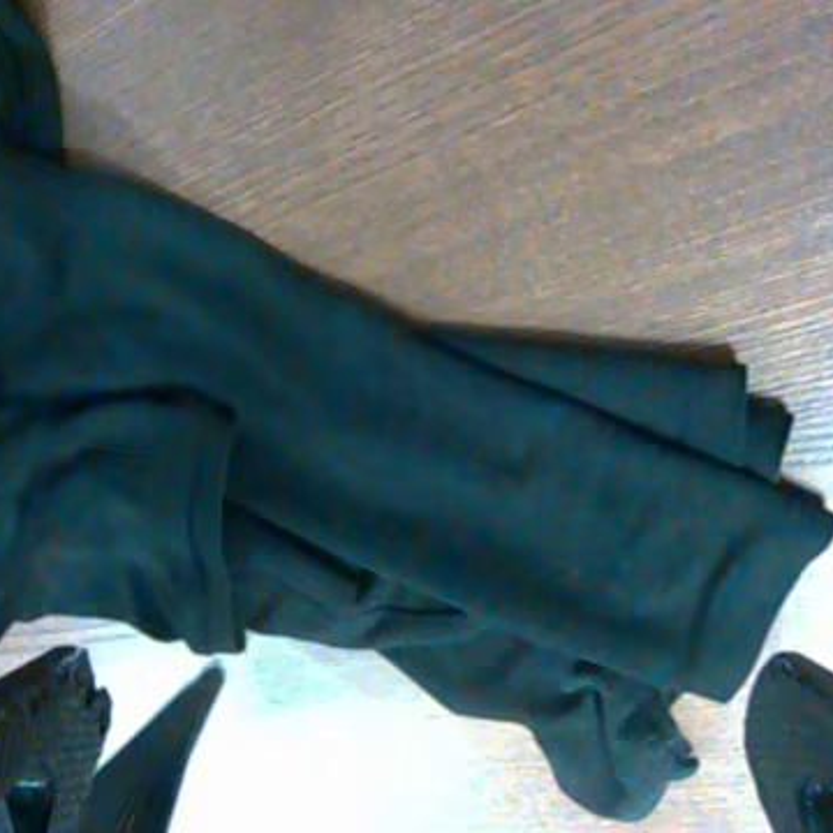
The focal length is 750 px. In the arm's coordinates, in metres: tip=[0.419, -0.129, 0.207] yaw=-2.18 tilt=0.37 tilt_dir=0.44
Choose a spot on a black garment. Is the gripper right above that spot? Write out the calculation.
Black garment: pixel (77, 401)
Where the gripper would land: (601, 376)
Error right in the picture ≈ -0.254 m
Error up in the picture ≈ -0.029 m
Picture right, in the arm's axes = (cos(yaw), sin(yaw)) = (cos(-2.18), sin(-2.18)) = (-0.572, -0.820)
Picture up, in the arm's axes = (-sin(yaw), cos(yaw)) = (0.820, -0.572)
Move = error right × picture right + error up × picture up = -0.254 × (-0.572, -0.820) + (-0.029) × (0.820, -0.572) = (0.122, 0.225) m
Goal = tip + move = (0.419, -0.129) + (0.122, 0.225) = (0.541, 0.096) m
Distance to move = √(0.122² + 0.225²) = 0.256 m
Lined up (within 0.02 m)? 0.256 ≥ 0.02, so no
